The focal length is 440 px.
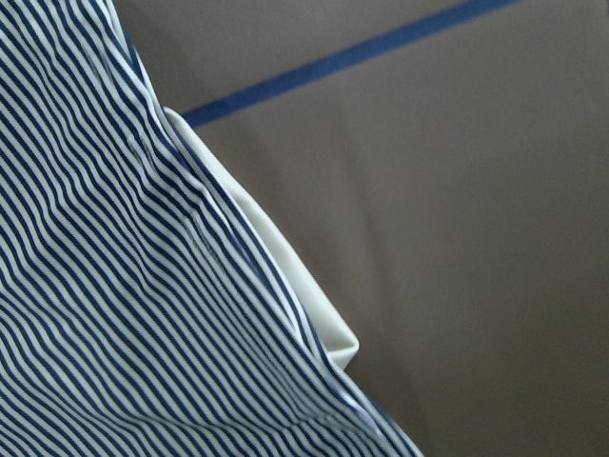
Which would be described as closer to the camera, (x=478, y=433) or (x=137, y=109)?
(x=137, y=109)

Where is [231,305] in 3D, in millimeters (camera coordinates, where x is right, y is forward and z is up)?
(-38, 226, -40)

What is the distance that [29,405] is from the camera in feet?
0.786

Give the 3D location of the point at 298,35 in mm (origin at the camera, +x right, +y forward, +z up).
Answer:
(-4, 230, 100)

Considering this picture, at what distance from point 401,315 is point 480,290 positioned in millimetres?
45

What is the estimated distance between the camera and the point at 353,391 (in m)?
0.227

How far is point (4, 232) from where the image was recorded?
23.5 centimetres

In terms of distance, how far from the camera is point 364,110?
232 mm

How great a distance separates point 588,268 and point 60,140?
0.292 metres

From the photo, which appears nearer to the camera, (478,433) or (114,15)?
(114,15)

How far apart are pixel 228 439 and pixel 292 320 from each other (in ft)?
0.251

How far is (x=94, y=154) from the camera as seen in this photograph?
0.751 ft

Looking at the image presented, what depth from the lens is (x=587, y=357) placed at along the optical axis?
0.241 meters

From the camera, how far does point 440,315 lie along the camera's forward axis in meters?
0.239

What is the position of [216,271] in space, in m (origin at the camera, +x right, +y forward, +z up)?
(-0.046, 0.226, -0.023)

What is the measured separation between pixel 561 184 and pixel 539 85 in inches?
2.13

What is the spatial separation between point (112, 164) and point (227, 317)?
0.099 m

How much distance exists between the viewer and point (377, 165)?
23.4cm

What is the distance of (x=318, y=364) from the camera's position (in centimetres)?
22.2

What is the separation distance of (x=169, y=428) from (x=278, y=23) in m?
0.223
